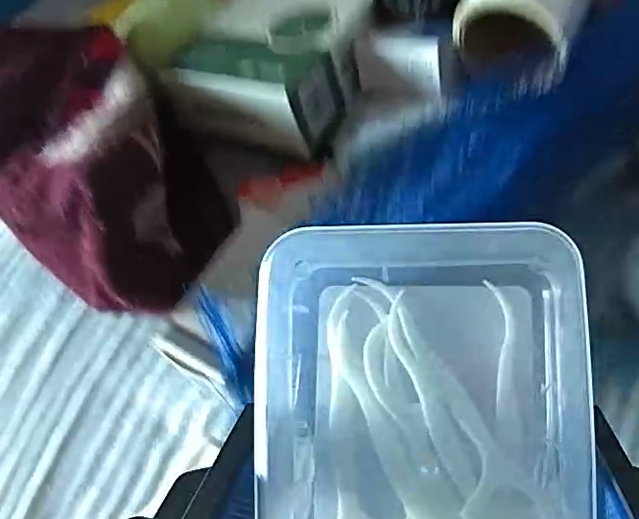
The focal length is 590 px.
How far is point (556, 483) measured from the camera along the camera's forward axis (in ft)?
0.32

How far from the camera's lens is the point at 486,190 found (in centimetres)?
17.2

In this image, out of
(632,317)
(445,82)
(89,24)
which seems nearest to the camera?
(632,317)

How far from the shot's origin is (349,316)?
11.3 cm

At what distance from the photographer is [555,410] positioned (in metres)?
0.10

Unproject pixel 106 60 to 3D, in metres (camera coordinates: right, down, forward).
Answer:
(-0.100, -0.089, 0.249)

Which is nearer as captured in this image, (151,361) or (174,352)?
(174,352)

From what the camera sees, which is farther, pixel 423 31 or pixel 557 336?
pixel 423 31

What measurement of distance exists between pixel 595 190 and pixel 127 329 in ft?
0.68

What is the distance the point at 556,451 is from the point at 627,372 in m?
0.11

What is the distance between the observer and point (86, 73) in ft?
0.81

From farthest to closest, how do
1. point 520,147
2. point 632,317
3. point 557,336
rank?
point 632,317, point 520,147, point 557,336

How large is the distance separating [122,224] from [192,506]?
133 millimetres

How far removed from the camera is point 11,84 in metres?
0.25

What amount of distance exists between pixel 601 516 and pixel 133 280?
165 millimetres

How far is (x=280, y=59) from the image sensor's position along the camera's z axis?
0.760ft

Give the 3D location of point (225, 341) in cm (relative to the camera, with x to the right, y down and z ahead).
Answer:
(-3.0, 2.6, 18.8)

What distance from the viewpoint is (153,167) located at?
221 mm

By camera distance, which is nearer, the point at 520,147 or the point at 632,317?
the point at 520,147

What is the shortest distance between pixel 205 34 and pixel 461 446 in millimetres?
225

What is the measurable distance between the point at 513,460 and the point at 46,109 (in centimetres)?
24.2

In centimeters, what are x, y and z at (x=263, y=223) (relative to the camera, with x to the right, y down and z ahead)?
(-2.1, -1.3, 21.8)

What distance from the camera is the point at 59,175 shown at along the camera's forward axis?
206 mm
